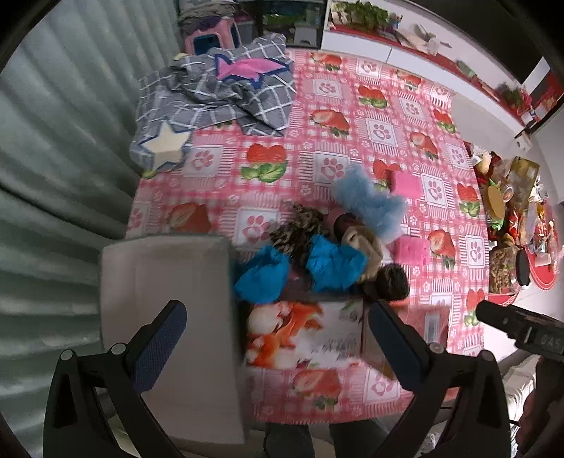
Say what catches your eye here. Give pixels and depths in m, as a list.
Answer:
- printed carton (303, 331): 0.251 m
- tablecloth (331, 116): 0.405 m

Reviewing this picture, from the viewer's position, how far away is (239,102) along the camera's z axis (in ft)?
1.193

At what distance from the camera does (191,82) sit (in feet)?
1.067

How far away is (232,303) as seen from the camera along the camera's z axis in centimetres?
23.5

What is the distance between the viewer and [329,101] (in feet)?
1.364

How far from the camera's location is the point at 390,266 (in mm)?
277

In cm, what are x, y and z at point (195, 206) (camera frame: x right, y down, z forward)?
(-14.1, -5.8, 35.5)

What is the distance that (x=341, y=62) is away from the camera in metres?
0.423

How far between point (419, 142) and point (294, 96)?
315 millimetres

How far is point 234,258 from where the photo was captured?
282mm

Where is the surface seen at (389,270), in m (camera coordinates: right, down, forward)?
(0.158, 0.043, 0.274)

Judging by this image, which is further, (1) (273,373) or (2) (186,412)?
(1) (273,373)

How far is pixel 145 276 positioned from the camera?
9.16 inches

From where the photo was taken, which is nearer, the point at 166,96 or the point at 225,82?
the point at 225,82

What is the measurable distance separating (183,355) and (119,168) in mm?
869

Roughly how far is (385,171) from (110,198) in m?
0.935

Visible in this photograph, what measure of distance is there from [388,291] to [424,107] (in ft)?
1.812

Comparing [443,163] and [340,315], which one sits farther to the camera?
[443,163]
